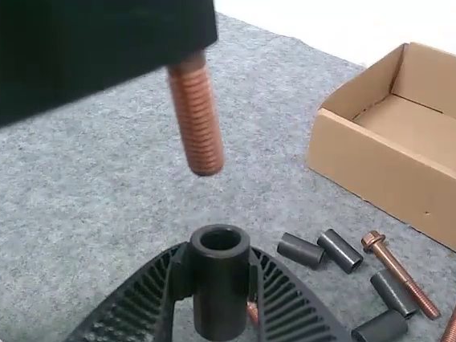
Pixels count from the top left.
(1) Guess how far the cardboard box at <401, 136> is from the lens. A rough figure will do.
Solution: The camera depth at the cardboard box at <401, 136> is 16 inches.
